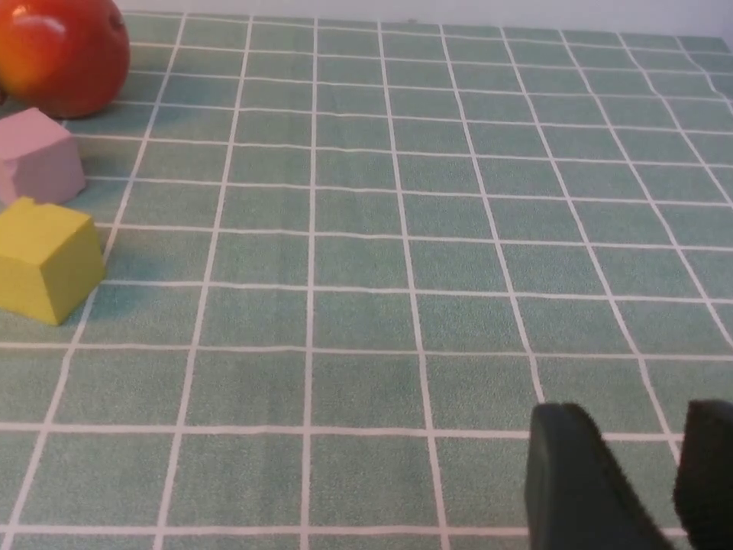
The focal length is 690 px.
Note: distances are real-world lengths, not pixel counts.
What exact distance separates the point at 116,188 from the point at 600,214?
0.849ft

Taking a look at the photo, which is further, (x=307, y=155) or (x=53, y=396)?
(x=307, y=155)

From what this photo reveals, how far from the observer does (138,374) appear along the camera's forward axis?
0.904ft

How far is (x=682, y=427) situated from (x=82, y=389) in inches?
9.34

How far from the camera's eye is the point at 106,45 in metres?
0.374

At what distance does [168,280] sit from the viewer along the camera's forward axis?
31.5cm

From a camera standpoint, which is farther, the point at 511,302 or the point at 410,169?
the point at 410,169

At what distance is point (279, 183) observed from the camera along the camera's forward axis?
378mm

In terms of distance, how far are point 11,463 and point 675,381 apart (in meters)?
0.262

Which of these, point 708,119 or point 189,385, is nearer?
point 189,385

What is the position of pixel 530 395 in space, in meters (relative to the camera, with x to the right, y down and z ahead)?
(0.067, 0.049, 0.283)

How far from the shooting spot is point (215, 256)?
330 mm

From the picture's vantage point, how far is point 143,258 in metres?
0.325

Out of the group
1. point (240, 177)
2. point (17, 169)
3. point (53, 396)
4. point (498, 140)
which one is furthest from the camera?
point (498, 140)

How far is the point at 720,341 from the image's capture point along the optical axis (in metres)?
0.316

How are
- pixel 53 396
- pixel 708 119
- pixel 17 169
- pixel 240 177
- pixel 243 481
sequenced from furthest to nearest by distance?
pixel 708 119
pixel 240 177
pixel 17 169
pixel 53 396
pixel 243 481

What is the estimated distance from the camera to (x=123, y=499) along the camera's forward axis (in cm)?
23.7

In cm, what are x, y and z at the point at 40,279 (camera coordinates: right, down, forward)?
(-12.8, 0.2, 27.3)

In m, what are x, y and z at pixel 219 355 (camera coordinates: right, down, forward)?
(-0.061, 0.033, 0.286)

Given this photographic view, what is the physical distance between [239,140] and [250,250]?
3.90 inches

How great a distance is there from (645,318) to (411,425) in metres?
0.130

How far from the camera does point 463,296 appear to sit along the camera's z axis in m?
0.324

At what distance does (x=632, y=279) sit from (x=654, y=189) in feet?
0.280
